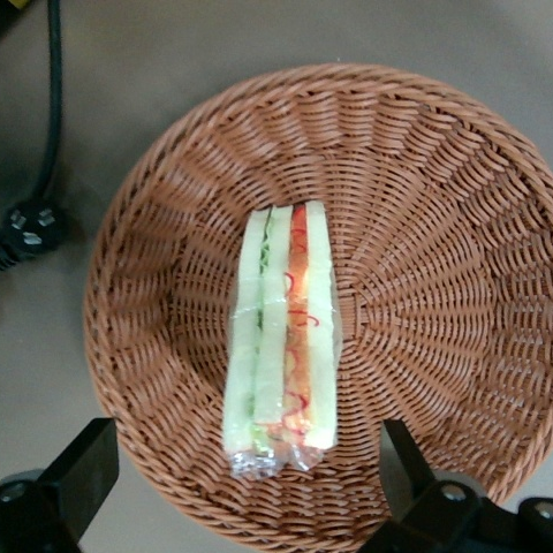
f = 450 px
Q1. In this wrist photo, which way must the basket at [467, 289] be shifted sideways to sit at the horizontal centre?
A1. left

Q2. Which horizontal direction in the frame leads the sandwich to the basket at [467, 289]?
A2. right

